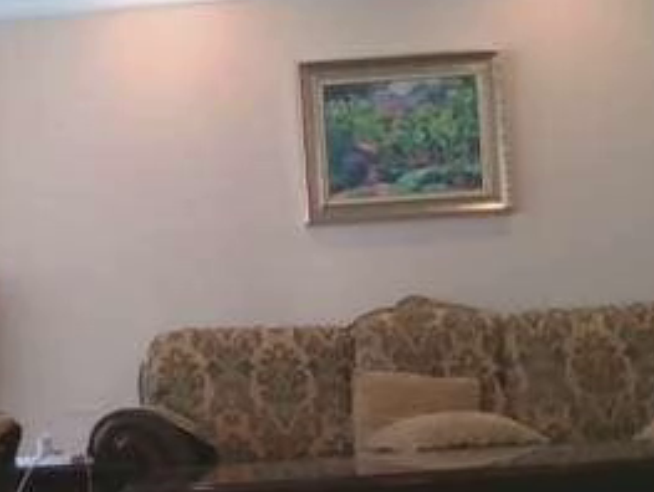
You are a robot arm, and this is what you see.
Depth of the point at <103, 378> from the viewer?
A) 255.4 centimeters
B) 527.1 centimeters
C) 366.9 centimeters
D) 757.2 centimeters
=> C) 366.9 centimeters
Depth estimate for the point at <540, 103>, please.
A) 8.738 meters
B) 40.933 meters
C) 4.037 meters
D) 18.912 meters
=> C) 4.037 meters
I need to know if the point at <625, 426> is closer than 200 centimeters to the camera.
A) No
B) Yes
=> A) No
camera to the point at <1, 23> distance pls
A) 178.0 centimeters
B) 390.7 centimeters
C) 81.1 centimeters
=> B) 390.7 centimeters
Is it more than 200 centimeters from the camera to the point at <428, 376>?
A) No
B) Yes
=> B) Yes
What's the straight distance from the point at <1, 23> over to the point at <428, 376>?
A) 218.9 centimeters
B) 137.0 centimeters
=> A) 218.9 centimeters
